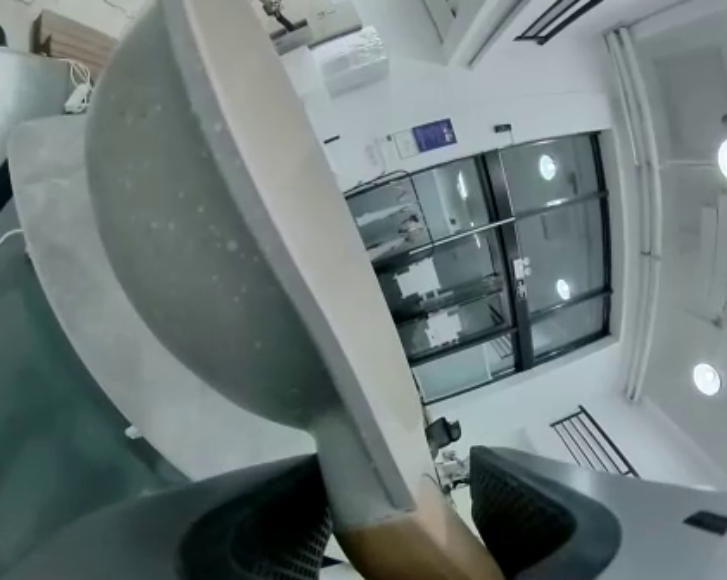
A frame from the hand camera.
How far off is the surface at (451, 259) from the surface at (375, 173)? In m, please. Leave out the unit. 1.36
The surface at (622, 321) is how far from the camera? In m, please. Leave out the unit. 2.83
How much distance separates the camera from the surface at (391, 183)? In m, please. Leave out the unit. 2.75
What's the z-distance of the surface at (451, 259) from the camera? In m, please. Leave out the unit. 3.11
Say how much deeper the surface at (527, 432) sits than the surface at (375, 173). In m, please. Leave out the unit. 0.93
